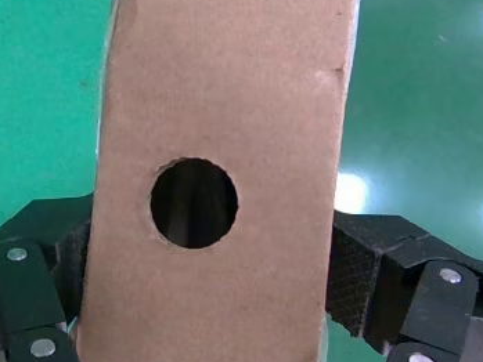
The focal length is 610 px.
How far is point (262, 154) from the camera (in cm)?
12.2
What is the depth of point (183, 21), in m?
0.124
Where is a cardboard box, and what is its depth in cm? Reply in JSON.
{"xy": [201, 343], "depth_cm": 12.2}
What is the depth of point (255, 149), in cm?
12.2
